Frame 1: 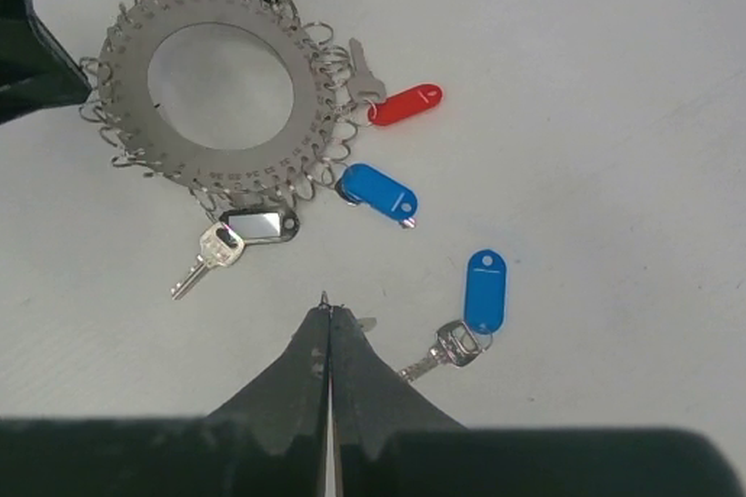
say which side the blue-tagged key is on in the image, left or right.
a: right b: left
a

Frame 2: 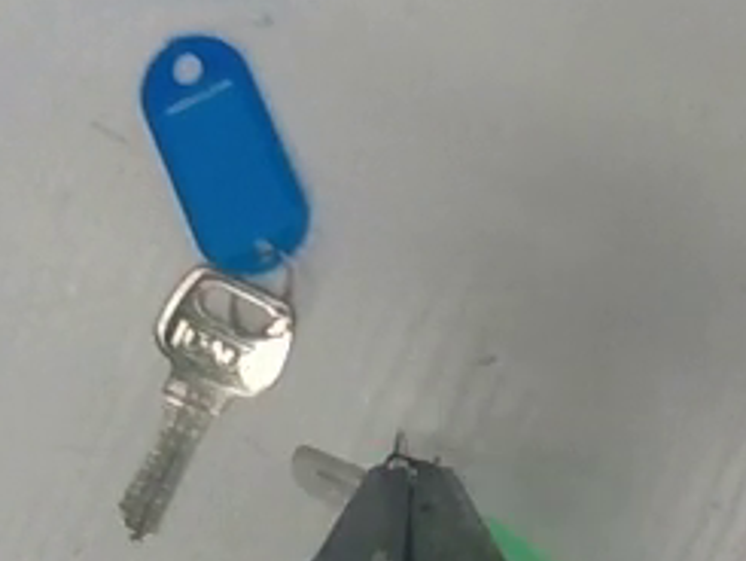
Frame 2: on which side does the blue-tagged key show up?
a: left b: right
a

